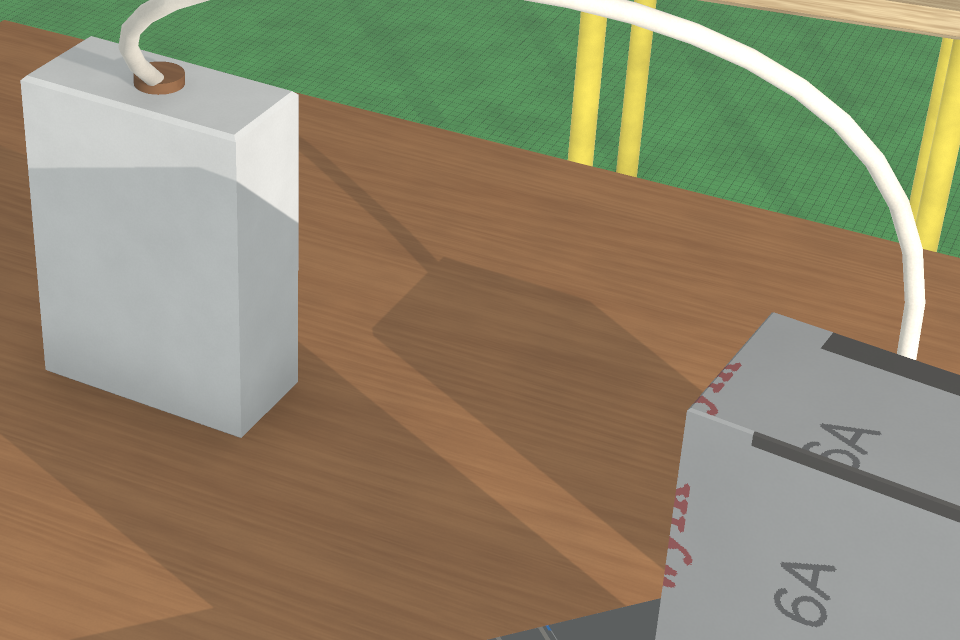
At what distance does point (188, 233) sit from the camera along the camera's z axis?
80.9 cm

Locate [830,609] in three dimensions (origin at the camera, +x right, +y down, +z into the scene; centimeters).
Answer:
(9.7, 8.0, 52.8)

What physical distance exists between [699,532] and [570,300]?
17.14 inches

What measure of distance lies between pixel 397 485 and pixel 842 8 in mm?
1209

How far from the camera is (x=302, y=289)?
37.97 inches

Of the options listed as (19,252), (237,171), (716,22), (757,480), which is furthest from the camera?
(716,22)

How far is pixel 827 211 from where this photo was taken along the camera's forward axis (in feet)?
8.121

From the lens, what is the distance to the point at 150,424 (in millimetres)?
863

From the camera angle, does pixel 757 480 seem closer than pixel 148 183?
Yes

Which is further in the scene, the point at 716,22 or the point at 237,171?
the point at 716,22

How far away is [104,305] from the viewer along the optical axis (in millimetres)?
853

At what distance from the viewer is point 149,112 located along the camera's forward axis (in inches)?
31.03

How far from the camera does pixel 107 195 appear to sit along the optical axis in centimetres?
81.9

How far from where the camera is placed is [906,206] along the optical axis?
698 mm

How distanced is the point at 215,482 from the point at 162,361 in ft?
0.207

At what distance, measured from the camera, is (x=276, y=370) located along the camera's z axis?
0.869 meters

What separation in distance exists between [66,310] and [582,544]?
257mm

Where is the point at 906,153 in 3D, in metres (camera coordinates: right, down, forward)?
(0.585, -0.228, 2.623)

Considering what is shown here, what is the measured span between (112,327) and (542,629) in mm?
265

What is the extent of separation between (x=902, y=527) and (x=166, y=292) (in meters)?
0.417

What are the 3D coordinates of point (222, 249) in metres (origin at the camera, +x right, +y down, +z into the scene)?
(-0.108, -0.030, 0.805)

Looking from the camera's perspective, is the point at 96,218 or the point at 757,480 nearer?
the point at 757,480

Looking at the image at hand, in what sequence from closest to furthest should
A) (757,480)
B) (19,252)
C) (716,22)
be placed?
(757,480), (19,252), (716,22)
